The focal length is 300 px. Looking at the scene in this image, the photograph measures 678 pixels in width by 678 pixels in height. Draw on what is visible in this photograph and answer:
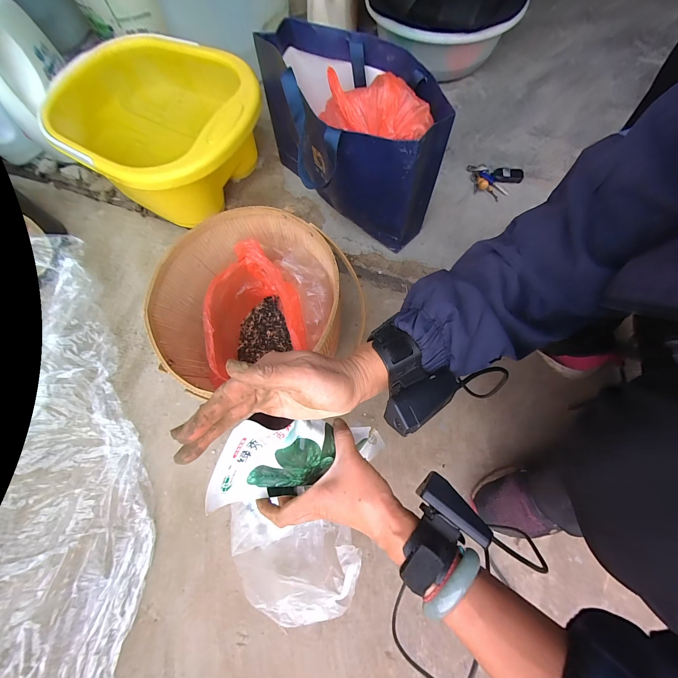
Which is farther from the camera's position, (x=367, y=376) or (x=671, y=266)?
(x=367, y=376)

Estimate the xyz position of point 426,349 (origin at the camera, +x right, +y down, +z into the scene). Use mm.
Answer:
(77, 9, 268)

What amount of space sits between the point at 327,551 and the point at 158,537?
0.930 ft

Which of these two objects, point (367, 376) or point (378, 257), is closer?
point (367, 376)

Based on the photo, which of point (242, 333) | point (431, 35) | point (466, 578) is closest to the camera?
point (466, 578)

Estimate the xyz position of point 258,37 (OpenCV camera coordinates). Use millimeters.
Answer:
(-128, -477, 480)

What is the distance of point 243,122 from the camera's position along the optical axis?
52.8cm

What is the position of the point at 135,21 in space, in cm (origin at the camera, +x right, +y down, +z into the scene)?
(-50.2, -78.3, 74.9)

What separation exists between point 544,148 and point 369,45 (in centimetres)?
45.8

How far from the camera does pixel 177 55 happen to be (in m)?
0.584

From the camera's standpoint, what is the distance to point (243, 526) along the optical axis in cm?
46.4

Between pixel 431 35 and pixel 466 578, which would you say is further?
pixel 431 35

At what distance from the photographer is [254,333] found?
0.559 m

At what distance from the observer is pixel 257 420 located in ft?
0.917

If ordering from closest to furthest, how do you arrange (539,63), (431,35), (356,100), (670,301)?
(670,301) → (356,100) → (431,35) → (539,63)

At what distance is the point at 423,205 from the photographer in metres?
0.543

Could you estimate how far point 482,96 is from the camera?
0.746 meters

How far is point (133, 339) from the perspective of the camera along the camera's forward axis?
602 mm

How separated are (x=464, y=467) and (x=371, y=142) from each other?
512mm

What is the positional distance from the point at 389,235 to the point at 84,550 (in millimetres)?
746

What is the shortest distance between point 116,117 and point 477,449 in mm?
917

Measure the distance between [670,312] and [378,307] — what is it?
0.452 meters

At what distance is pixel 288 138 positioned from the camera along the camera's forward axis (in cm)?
59.8
